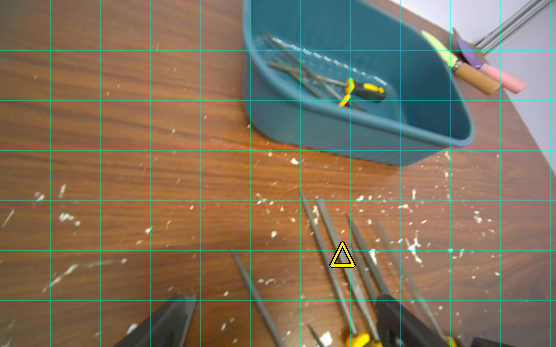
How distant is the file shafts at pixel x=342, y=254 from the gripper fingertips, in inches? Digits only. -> 3.8
